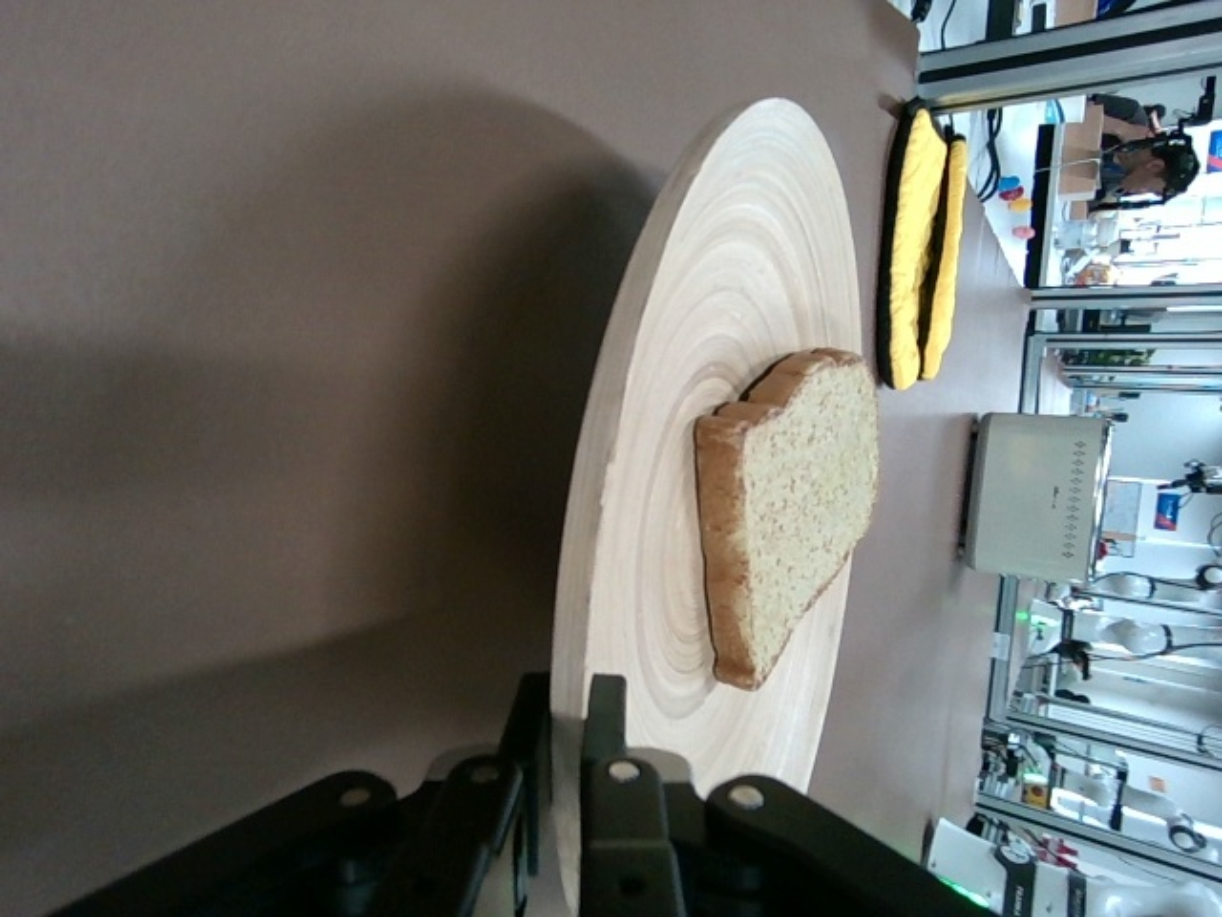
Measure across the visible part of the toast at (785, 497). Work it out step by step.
Physical size ≈ 12.2 cm
Endpoints: (785, 356), (785, 646)
Size in pixels = 646 − 356 = 290 px
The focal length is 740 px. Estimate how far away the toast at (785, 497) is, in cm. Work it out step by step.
Depth = focal length × physical size ÷ size in pixels = 740 × 12.2 ÷ 290 = 31.1 cm
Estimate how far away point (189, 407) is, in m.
0.157
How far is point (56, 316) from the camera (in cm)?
13.5
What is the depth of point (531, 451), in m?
0.252
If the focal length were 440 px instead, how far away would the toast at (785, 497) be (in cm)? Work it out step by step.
Depth = focal length × physical size ÷ size in pixels = 440 × 12.2 ÷ 290 = 18.5 cm
